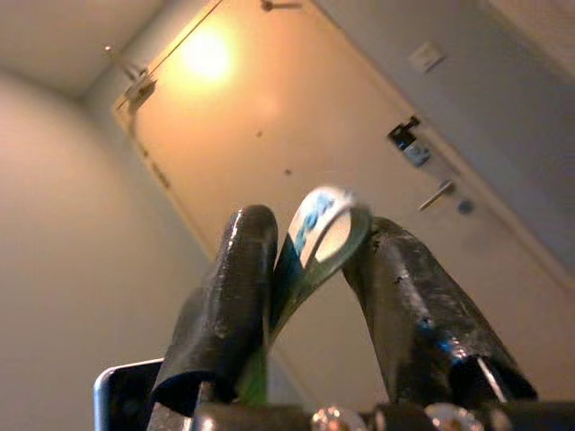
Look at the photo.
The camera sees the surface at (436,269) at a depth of 7 cm.
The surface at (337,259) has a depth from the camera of 8 cm.
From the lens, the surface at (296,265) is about 8 cm away.
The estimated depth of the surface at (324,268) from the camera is 8 cm.
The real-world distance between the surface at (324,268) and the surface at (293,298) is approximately 1 cm.
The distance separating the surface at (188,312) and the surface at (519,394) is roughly 6 cm.
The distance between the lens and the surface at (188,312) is 7 cm.
